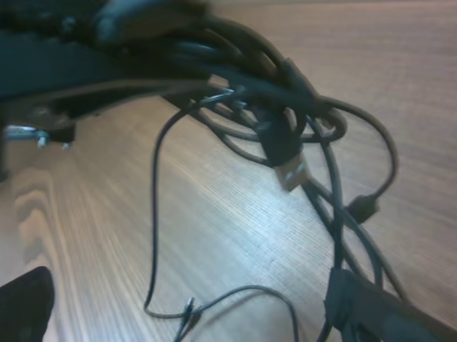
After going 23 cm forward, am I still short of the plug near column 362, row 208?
no
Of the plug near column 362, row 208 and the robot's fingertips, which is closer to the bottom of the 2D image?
the robot's fingertips
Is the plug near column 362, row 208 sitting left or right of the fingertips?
right
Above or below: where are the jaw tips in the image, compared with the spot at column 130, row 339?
above
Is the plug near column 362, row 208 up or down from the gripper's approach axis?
down
